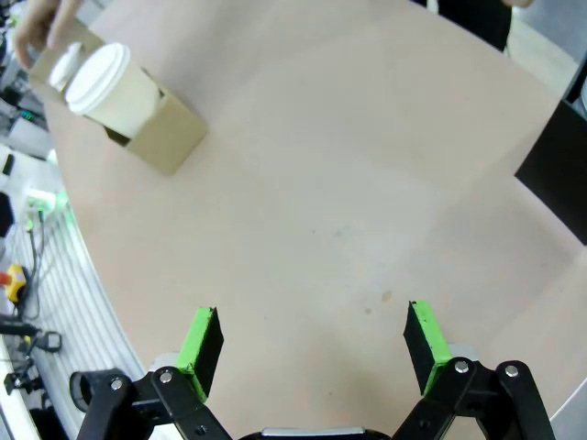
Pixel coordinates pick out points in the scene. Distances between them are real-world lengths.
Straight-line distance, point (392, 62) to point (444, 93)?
About 3.0 in, straight-line.
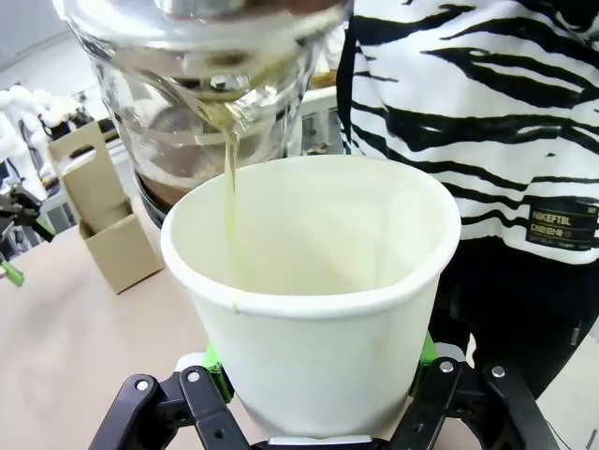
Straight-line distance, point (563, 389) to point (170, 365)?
About 48.2 in, straight-line.
